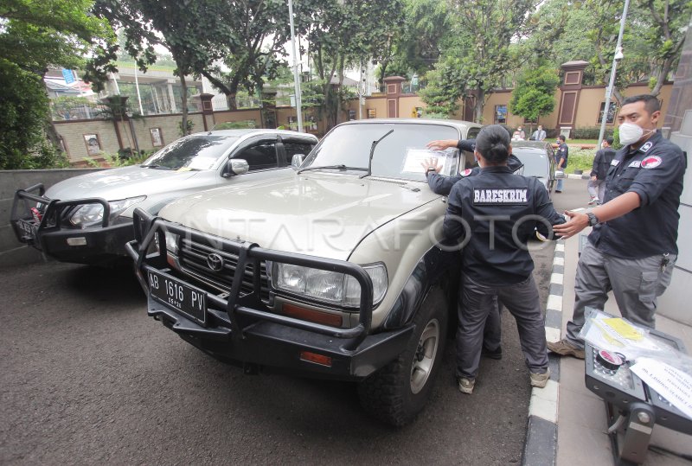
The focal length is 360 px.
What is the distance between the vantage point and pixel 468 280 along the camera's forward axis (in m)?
2.48

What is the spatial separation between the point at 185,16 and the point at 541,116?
2117 centimetres

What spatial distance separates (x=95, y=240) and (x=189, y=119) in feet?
64.2

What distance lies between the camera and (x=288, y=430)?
229cm

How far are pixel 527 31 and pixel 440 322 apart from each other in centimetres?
2411

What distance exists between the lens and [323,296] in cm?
182

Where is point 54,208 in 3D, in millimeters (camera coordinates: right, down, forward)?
(-2839, -236, 3553)

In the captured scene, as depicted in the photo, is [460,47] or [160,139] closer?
[160,139]

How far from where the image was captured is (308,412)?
2.44 metres

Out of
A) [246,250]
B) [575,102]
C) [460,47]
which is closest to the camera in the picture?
[246,250]

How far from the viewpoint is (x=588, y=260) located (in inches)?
110

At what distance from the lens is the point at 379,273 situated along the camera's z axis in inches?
72.6

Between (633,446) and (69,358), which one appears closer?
(633,446)

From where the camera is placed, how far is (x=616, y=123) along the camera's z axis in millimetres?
21031

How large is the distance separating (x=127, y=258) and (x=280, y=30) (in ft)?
55.8

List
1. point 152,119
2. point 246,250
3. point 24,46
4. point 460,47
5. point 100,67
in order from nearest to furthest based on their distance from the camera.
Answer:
point 246,250
point 24,46
point 100,67
point 152,119
point 460,47

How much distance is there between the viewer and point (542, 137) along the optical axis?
17062 millimetres

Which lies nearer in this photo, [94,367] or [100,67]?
[94,367]

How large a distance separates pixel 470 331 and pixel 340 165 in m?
1.78

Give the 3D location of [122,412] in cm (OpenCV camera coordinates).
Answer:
(-148, 119, 242)

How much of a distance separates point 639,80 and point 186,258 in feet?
104

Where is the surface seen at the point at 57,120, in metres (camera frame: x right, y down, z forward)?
(-12.81, -4.99, 16.17)

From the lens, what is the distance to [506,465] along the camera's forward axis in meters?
2.07
